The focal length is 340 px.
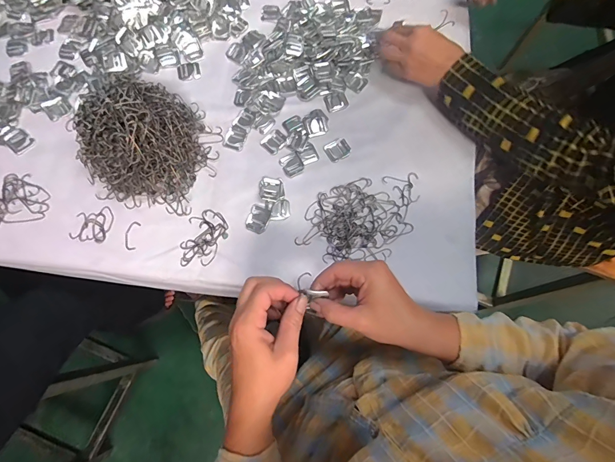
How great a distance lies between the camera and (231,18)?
576 millimetres

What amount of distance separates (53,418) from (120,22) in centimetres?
117.5

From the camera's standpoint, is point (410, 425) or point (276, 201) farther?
point (276, 201)

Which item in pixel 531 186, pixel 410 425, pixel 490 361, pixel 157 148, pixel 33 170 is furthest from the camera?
pixel 531 186

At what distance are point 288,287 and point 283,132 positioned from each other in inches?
10.96

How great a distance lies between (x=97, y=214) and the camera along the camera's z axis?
477mm

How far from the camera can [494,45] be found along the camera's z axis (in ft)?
5.000

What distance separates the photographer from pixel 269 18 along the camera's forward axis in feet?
1.930

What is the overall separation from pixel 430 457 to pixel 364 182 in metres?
0.349

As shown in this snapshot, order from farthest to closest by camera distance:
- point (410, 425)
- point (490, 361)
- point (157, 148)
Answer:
point (157, 148) > point (490, 361) > point (410, 425)

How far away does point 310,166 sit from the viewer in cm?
51.3

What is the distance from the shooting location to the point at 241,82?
0.544 metres

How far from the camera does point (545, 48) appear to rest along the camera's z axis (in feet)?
4.275

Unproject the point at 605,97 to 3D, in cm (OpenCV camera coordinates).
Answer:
(39.3, -17.6, 45.5)

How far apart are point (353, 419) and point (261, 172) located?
33.8 cm

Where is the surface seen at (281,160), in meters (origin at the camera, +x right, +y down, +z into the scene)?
(-0.038, -0.105, 0.513)

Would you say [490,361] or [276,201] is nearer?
[490,361]

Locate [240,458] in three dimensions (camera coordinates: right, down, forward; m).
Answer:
(-0.057, 0.194, 0.294)

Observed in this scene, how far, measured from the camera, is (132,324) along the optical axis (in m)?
1.108

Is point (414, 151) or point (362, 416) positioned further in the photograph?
point (414, 151)

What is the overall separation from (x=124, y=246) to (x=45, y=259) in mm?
100

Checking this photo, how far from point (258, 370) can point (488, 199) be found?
19.78 inches

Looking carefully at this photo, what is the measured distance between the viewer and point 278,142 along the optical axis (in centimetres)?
52.1
